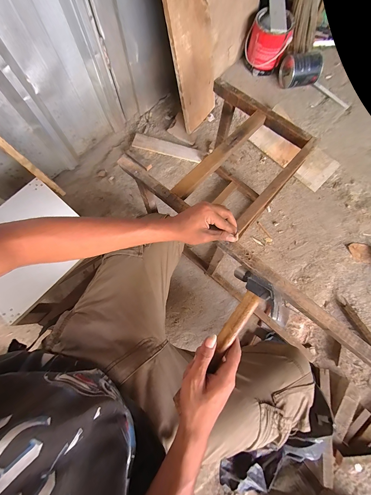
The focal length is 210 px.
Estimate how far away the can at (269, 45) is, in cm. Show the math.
Endpoints: (287, 10), (258, 76)
Physical size ≈ 29.7 cm
Size in pixels = √((287 - 258)² + (76 - 10)²) = 72 px
Depth = focal length · physical size / size in pixels = 210 · 29.7 / 72 = 86.6 cm
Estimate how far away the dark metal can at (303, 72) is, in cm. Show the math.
Endpoints: (278, 70), (322, 70)
Physical size ≈ 18.2 cm
Size in pixels = 322 - 278 = 44 px
Depth = focal length · physical size / size in pixels = 210 · 18.2 / 44 = 86.9 cm
